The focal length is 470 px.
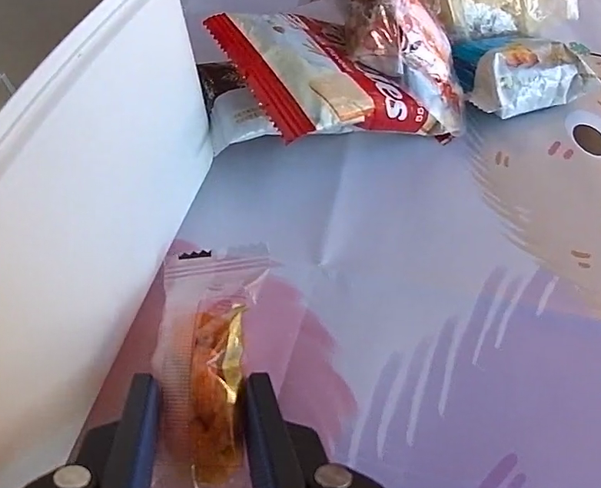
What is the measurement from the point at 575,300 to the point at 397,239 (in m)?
0.064

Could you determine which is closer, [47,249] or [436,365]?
[47,249]

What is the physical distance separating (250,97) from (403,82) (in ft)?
0.174

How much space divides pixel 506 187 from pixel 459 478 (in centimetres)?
10.0

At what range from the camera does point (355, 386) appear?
12.7 cm

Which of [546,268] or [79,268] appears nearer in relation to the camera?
[79,268]

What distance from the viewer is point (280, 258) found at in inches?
5.98

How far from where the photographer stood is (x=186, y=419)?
103mm

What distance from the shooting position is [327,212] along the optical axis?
160mm

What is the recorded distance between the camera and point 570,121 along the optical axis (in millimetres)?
175

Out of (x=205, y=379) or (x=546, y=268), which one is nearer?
(x=205, y=379)

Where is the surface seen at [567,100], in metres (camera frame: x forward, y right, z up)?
(0.175, 0.119, 0.062)

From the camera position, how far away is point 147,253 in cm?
13.8

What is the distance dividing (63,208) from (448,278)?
0.111m

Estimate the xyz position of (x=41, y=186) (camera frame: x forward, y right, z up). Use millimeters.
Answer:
(85, -52, 12)

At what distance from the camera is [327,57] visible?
148mm

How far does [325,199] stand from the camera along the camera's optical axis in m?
0.164
